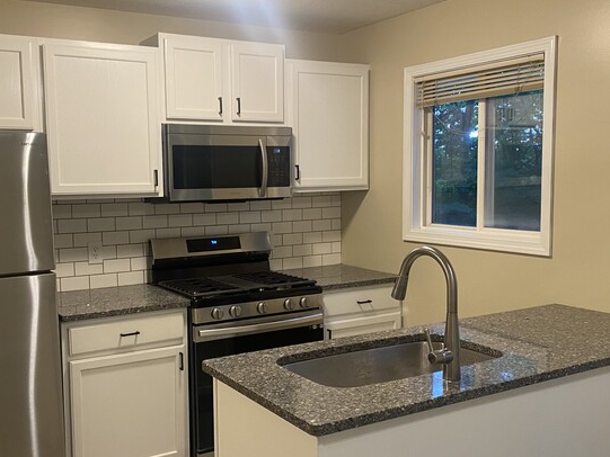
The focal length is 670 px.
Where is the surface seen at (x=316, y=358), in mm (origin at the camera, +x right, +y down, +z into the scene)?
(36, 433, 2239)

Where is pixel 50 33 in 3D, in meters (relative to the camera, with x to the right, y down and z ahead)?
(-1.29, -0.99, 3.35)

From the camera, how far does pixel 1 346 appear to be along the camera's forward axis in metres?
2.65

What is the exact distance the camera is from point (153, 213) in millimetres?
3716

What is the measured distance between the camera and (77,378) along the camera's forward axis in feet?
9.74

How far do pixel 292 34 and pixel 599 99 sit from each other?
1.93m

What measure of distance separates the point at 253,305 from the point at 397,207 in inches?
44.4

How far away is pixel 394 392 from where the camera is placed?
1871 millimetres

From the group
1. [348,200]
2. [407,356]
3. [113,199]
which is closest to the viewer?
[407,356]

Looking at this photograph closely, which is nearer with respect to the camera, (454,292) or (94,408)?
(454,292)

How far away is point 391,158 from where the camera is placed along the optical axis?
13.1ft

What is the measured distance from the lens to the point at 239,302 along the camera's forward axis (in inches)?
131

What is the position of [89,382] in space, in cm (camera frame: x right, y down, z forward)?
(-98, 70, 301)

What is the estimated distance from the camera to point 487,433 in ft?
6.54

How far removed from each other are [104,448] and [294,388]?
1.59 metres

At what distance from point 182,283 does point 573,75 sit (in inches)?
83.7

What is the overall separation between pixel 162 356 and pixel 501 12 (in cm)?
229

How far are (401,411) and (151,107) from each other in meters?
2.16

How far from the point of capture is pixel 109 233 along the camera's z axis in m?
3.57

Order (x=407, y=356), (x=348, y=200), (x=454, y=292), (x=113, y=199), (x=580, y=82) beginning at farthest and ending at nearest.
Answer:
1. (x=348, y=200)
2. (x=113, y=199)
3. (x=580, y=82)
4. (x=407, y=356)
5. (x=454, y=292)

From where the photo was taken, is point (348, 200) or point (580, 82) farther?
point (348, 200)

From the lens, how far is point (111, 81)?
3216mm
